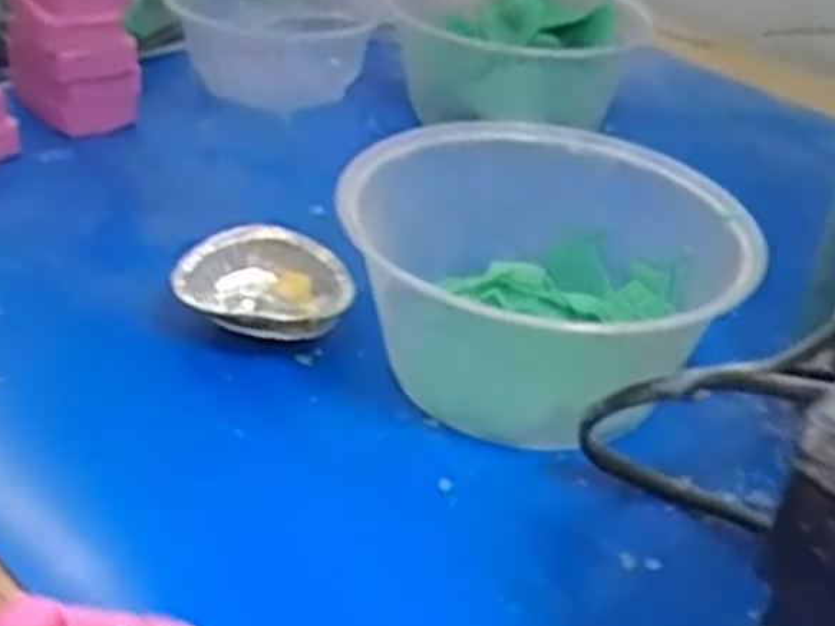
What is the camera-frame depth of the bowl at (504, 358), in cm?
47.5
